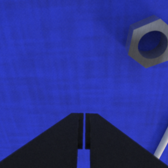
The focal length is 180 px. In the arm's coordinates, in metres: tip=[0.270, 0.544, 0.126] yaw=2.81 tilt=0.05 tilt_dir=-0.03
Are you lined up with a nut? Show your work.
Nut: pixel (161, 49)
Going straight down, the gripper lands at: (87, 84)
Gap right in the picture ≈ 0.045 m
Gap up in the picture ≈ 0.031 m
Picture right, in the arm's axes = (cos(yaw), sin(yaw)) = (cos(2.81), sin(2.81)) = (-0.946, 0.326)
Picture up, in the arm's axes = (-sin(yaw), cos(yaw)) = (-0.326, -0.946)
Move = gap right × picture right + gap up × picture up = 0.045 × (-0.946, 0.326) + 0.031 × (-0.326, -0.946) = (-0.053, -0.015) m
Target = tip + move = (0.270, 0.544) + (-0.053, -0.015) = (0.217, 0.529) m
Length of the move = √((-0.053)² + (-0.015)²) = 0.055 m
Lined up (within 0.02 m)? 0.055 ≥ 0.02, so no
